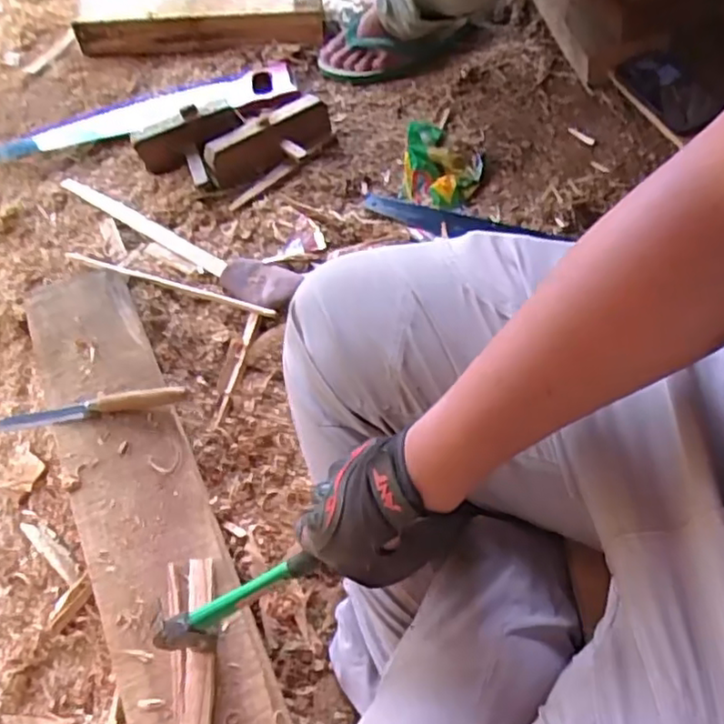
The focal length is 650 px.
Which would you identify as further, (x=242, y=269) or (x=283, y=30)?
(x=283, y=30)

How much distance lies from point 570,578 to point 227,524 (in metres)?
0.345

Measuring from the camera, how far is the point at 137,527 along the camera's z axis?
62.5cm

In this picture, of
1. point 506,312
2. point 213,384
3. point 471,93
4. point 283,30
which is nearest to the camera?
point 506,312

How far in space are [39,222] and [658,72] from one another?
892 mm

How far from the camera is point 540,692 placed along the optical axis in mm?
427

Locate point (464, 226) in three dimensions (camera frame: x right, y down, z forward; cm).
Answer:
(13.4, -17.7, 84.7)

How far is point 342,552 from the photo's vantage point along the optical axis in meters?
0.436

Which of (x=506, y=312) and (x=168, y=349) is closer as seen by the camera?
(x=506, y=312)

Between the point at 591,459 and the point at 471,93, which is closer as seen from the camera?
the point at 591,459

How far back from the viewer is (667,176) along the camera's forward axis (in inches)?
13.54

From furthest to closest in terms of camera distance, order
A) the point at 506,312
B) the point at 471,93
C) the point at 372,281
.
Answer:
the point at 471,93 > the point at 372,281 > the point at 506,312

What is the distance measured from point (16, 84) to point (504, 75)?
799 mm

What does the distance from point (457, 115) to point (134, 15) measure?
1.911 feet

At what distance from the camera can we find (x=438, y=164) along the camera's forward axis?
88.8 centimetres

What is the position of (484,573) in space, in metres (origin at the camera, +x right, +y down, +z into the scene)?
(0.093, 0.161, 0.491)

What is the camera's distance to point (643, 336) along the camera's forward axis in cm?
34.9

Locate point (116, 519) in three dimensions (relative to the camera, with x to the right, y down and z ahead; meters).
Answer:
(-0.239, 0.154, 0.630)

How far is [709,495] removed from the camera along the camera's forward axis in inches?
14.30

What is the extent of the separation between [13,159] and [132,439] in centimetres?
57.9

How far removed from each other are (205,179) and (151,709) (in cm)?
64.4

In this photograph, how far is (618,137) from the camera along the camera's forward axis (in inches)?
34.93

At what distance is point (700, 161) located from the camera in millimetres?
332
